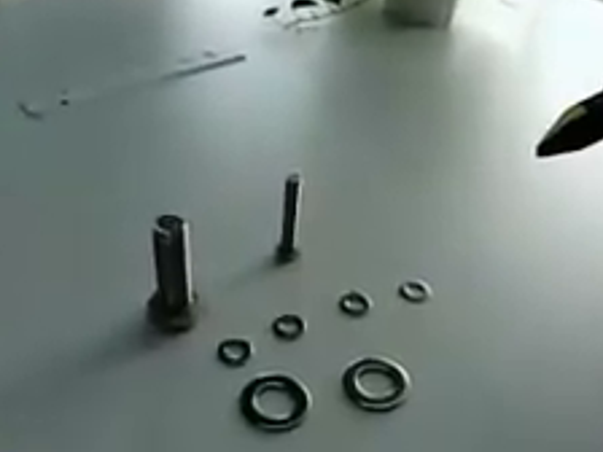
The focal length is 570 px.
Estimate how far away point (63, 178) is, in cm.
44.0
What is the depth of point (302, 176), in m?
0.484
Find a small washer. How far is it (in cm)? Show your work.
Pixel: (262, 386)
Edge pixels: (240, 403), (308, 403)
Span in pixels = 308 − 240 = 68 px
True span ≈ 3.5 cm
Depth = focal length × true span ÷ span in pixels = 570 × 3.5 ÷ 68 = 29.3 cm
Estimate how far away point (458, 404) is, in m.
0.297
